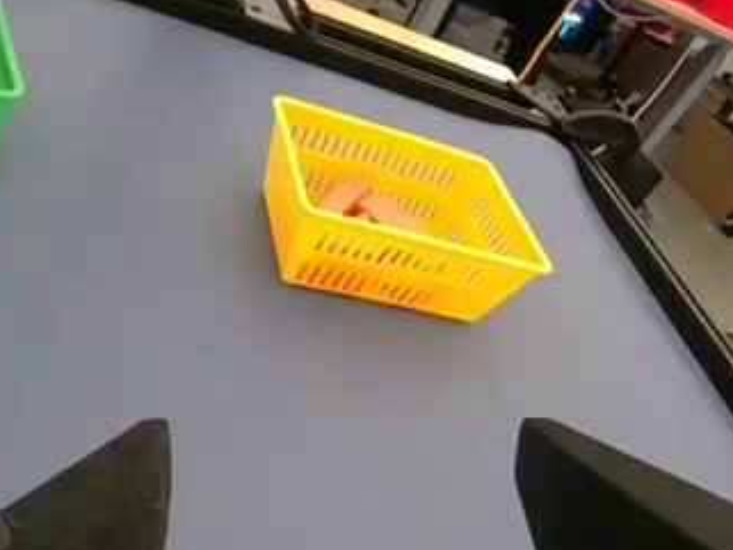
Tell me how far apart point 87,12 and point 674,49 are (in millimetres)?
3566

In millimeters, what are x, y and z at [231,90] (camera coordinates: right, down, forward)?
(-97, -132, 531)

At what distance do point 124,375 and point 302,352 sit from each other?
9.2 centimetres

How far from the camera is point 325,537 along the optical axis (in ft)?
0.93

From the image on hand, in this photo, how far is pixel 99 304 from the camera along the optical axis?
1.040 feet

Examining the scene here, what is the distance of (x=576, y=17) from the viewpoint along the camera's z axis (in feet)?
12.45

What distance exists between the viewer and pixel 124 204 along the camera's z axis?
0.38 metres

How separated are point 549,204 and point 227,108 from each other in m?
0.28

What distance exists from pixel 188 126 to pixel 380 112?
19.7cm

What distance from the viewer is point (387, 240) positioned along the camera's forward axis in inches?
14.66

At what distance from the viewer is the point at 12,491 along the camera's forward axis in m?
0.23

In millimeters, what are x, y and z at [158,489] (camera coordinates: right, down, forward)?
(-26, 27, 90)

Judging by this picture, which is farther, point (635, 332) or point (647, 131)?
point (647, 131)

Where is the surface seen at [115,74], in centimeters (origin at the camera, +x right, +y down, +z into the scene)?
(-16.4, -13.1, 47.5)

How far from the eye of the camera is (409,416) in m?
0.36

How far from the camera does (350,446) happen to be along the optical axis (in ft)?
1.07

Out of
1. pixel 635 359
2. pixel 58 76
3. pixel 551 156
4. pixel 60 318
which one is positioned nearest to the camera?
pixel 60 318

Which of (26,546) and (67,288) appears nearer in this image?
(26,546)

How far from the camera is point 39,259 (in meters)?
0.32

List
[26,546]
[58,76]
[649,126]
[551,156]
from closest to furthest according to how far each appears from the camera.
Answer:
[26,546] < [58,76] < [551,156] < [649,126]

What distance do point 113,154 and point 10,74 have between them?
3.63 inches

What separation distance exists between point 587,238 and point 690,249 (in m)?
2.82
